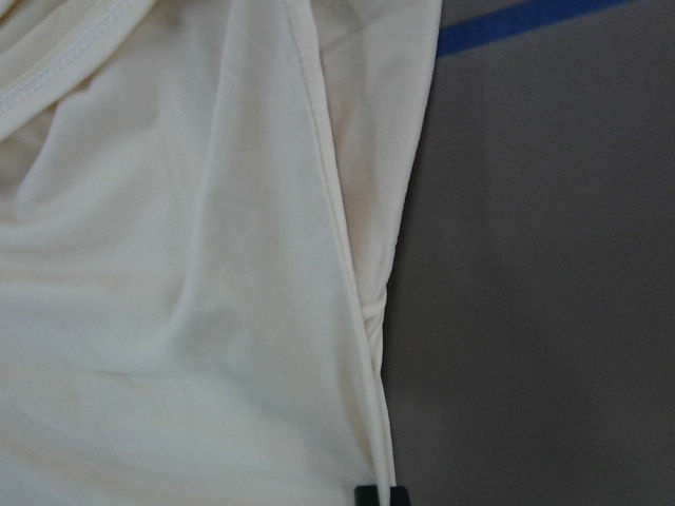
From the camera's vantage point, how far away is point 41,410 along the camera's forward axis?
0.225 meters

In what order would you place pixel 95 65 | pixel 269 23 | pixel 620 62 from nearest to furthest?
pixel 620 62 → pixel 269 23 → pixel 95 65

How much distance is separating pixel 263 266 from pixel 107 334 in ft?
0.267

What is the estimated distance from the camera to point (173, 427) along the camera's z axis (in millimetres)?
207

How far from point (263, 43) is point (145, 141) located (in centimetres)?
6.7

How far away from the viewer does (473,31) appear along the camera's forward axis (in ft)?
0.573

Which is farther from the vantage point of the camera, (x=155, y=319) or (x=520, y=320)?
(x=155, y=319)

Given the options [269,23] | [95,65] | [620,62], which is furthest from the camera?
[95,65]

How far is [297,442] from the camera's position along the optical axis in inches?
7.45

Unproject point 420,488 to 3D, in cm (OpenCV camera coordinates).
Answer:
(3.3, 9.7, 20.0)

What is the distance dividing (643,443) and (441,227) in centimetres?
10.6

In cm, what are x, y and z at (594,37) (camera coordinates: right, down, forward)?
(8.6, -7.3, 16.5)

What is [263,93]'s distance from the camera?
188 millimetres

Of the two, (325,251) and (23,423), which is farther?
(23,423)

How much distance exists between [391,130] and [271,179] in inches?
1.95

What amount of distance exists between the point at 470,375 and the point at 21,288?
19.8cm

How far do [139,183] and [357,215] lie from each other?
9.6cm

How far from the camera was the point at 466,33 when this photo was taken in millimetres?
175

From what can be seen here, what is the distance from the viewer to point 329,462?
0.605 feet

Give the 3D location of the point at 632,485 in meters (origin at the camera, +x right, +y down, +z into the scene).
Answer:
(0.107, 0.086, 0.177)

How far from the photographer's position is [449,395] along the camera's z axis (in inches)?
7.56

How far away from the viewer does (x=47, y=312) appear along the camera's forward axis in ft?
0.712

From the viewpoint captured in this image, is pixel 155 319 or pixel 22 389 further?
pixel 22 389
